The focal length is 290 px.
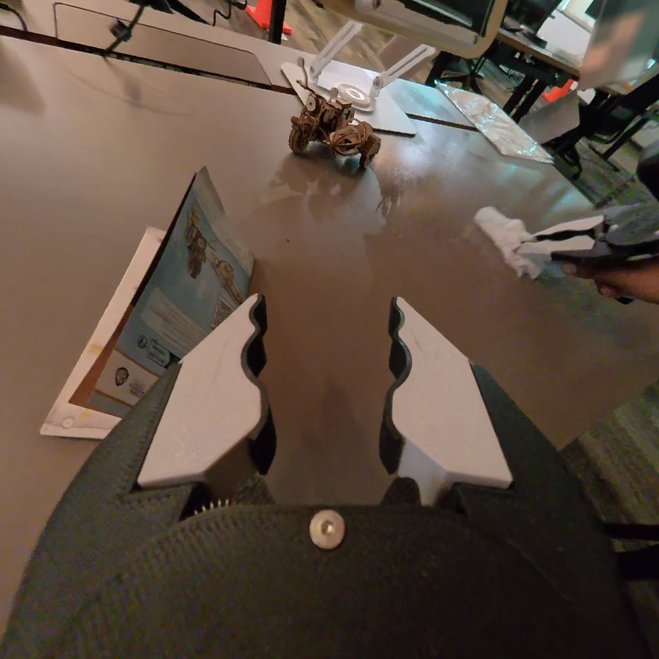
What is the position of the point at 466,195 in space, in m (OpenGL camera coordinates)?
(0.227, 0.221, -0.484)

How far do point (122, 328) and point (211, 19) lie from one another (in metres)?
3.164

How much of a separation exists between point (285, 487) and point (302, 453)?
23mm

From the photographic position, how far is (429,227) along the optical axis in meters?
0.397

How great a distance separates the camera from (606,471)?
1233mm

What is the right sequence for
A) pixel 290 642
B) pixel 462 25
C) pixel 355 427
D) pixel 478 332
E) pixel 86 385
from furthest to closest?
pixel 462 25 → pixel 478 332 → pixel 355 427 → pixel 86 385 → pixel 290 642

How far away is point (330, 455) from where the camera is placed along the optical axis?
20.6 cm

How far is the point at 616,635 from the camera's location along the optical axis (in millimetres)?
42

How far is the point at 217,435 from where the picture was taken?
0.231 ft

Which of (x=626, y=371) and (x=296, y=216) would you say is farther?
(x=626, y=371)

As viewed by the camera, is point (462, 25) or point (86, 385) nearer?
point (86, 385)

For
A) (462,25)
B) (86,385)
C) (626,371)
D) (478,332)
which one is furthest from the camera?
(462,25)

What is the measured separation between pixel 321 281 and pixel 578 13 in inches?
287.97

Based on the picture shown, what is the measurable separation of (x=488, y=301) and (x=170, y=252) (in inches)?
13.47

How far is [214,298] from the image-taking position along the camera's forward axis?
204 mm

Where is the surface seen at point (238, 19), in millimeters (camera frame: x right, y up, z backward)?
(-722, 2453, -2336)

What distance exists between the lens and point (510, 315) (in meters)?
0.357

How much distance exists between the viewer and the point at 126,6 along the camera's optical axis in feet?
1.404

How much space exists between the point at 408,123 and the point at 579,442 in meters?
1.469

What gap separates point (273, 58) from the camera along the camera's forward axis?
50.6cm

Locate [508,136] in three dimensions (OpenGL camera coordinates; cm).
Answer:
(44.1, 47.6, -71.9)

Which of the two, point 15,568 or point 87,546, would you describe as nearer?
point 87,546

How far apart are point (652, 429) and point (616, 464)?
1.452 feet
